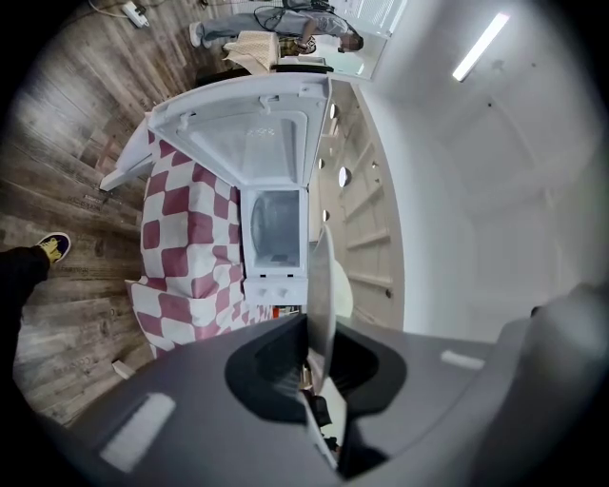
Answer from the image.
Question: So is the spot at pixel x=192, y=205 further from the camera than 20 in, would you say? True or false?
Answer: false

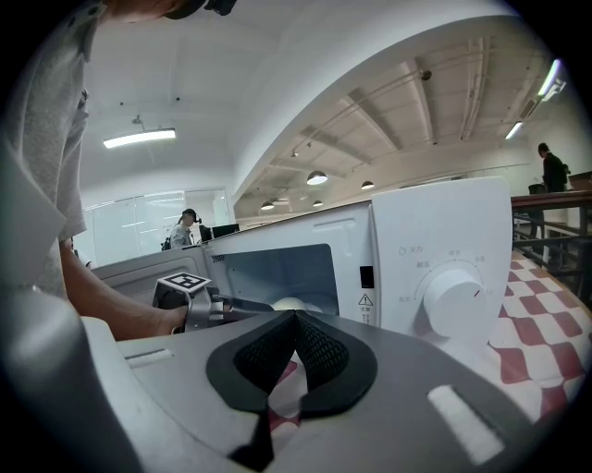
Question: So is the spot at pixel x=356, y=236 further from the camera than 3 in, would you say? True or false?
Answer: true

